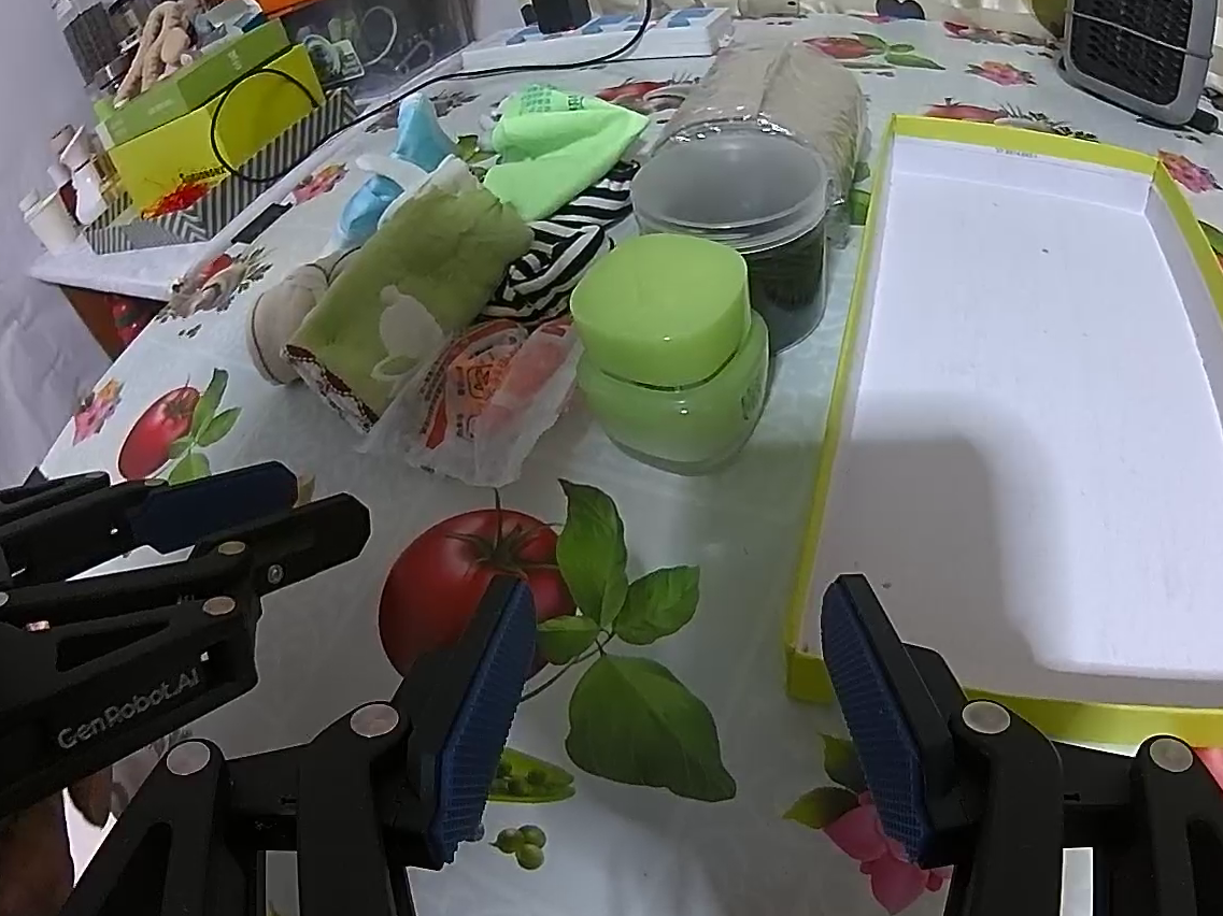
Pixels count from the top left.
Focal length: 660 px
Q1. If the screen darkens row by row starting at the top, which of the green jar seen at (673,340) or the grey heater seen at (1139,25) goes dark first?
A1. The grey heater

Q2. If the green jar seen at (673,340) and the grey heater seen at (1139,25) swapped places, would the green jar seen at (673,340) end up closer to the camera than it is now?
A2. No

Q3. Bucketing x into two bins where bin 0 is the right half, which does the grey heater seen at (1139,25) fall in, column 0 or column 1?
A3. Column 0

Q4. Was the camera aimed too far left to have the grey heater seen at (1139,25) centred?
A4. Yes

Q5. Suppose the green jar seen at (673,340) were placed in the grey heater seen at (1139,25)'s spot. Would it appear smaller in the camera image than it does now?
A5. Yes

